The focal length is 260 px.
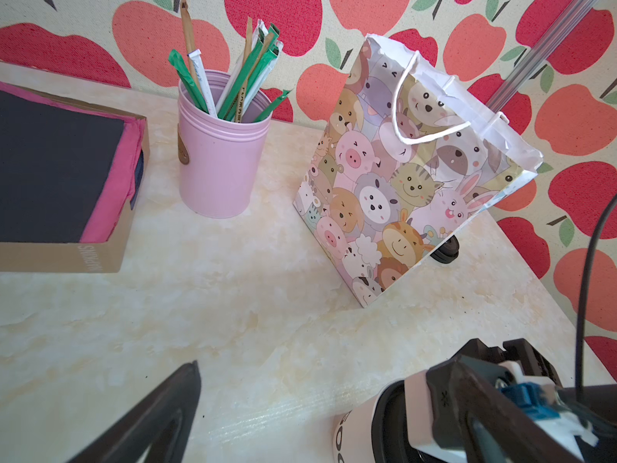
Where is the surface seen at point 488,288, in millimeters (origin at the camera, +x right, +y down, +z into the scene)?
(391, 116, 539)

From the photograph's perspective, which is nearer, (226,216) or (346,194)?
(346,194)

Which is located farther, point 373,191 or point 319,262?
point 319,262

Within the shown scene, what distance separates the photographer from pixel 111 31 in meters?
0.456

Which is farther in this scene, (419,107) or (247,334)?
(247,334)

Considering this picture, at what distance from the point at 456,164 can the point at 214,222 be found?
0.326 metres

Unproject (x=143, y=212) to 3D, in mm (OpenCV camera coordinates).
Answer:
(-223, -24, 366)

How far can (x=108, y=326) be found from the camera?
0.281 metres

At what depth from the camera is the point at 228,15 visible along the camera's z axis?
47.7 centimetres

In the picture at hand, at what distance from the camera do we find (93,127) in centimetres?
35.9

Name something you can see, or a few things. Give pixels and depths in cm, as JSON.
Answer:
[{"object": "cup", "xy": [354, 426], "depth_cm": 24.7}]

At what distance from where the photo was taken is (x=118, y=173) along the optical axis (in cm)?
33.8

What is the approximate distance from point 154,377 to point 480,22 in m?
0.902

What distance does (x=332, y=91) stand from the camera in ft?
2.088

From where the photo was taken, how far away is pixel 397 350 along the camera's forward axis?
38.0 centimetres

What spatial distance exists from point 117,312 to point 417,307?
422 millimetres

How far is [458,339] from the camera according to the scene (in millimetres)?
432

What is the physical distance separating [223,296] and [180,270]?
0.202 feet
